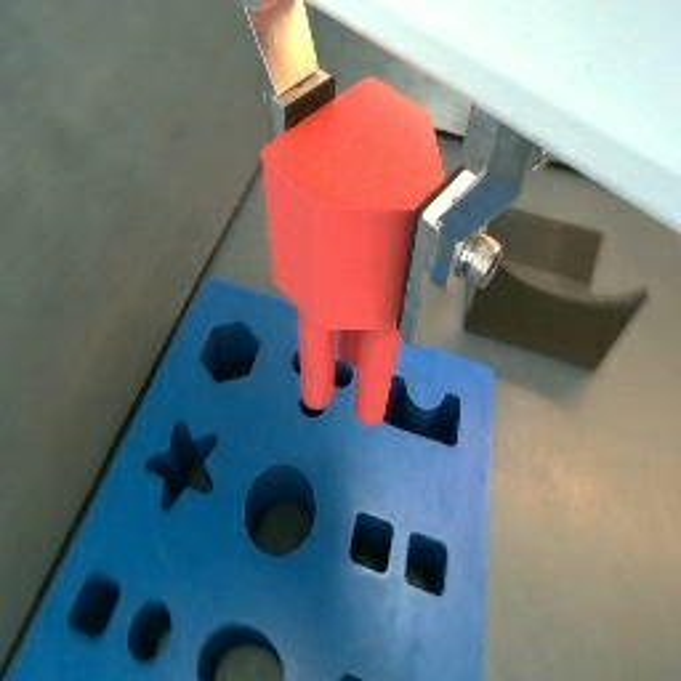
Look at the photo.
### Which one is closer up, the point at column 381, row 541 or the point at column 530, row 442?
the point at column 381, row 541

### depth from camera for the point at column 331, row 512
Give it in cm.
approx. 25.0 centimeters

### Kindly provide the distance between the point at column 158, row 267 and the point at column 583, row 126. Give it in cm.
approx. 34.8 centimeters

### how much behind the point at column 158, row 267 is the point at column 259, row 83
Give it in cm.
approx. 13.1 centimeters

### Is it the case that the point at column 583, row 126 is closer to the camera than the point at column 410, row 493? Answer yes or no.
yes

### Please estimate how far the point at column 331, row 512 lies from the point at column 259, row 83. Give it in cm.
approx. 39.6 centimeters

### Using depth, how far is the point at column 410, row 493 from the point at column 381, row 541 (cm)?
approx. 3.1 centimeters

